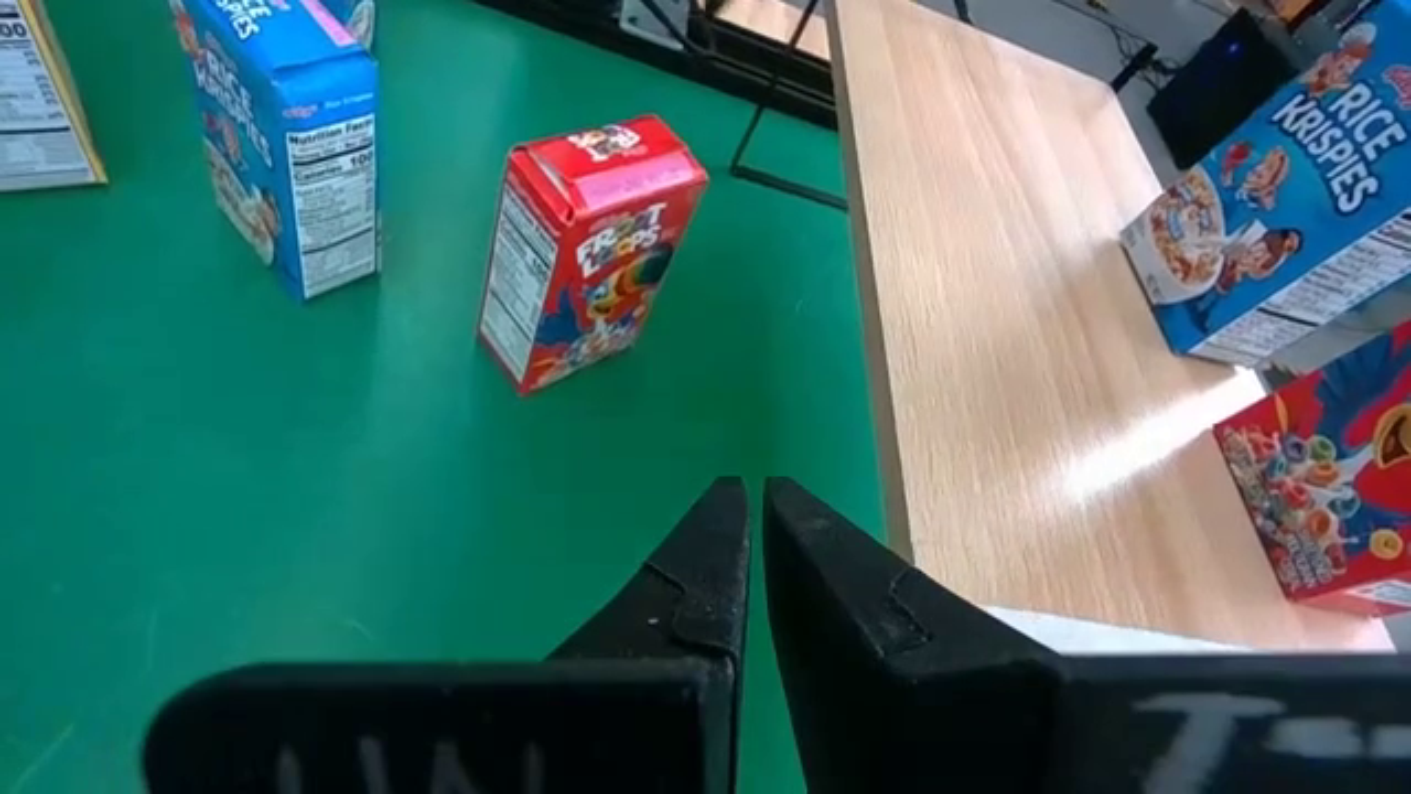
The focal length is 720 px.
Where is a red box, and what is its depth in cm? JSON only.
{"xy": [605, 184], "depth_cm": 26.7}
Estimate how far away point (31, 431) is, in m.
0.268
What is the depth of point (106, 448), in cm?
27.3
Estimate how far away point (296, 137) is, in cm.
26.1
